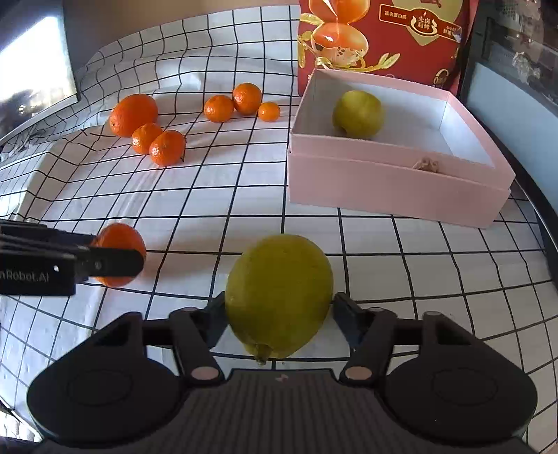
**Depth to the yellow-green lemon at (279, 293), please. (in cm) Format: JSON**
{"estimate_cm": 10.5}

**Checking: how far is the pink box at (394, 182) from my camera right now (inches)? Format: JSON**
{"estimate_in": 7.3}

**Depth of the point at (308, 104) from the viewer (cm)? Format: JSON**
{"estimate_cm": 23.9}

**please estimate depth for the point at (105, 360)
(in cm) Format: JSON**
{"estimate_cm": 5.2}

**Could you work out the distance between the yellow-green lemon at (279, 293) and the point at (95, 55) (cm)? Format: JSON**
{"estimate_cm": 57.7}

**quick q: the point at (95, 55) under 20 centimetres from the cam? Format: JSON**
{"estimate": false}

